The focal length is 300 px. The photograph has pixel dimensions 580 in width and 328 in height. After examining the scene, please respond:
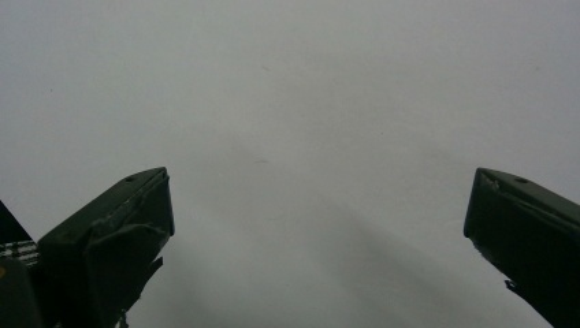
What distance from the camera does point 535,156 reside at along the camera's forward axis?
145 mm

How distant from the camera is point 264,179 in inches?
6.17

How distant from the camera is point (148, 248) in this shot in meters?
0.074

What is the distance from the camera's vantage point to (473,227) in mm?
84

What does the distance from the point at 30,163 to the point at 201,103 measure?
0.109 m

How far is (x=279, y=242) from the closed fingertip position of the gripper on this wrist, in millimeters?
46

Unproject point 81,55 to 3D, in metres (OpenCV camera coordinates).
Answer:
(-0.148, -0.077, 0.210)

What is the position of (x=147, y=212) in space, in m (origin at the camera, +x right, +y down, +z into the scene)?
(-0.036, 0.012, 0.075)

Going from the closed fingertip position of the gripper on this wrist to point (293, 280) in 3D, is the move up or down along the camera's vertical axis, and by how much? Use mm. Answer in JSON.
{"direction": "down", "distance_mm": 47}

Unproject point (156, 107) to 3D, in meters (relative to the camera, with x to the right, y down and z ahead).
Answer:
(-0.082, -0.035, 0.184)

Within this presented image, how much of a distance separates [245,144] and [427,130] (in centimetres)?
9.8

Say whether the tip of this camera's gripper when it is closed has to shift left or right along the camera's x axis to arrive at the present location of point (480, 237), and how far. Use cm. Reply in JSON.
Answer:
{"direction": "right", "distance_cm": 4.4}

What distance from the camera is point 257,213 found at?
5.90 inches

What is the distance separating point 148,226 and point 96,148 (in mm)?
133

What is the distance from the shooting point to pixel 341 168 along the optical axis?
0.154 m

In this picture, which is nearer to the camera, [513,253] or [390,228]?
[513,253]

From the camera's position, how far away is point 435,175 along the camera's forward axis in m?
0.147

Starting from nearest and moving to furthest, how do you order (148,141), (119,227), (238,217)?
1. (119,227)
2. (238,217)
3. (148,141)

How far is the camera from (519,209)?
6.9 centimetres

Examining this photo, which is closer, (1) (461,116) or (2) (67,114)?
(1) (461,116)

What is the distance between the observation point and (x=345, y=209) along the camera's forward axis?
146 millimetres

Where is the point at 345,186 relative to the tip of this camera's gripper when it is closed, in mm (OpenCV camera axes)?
(19, 5, 38)

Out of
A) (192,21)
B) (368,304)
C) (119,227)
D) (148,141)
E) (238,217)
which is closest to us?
(119,227)

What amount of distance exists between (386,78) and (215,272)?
0.140 meters

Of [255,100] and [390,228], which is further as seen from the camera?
[255,100]

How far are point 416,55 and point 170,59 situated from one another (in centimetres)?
15.7

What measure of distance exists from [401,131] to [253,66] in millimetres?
98
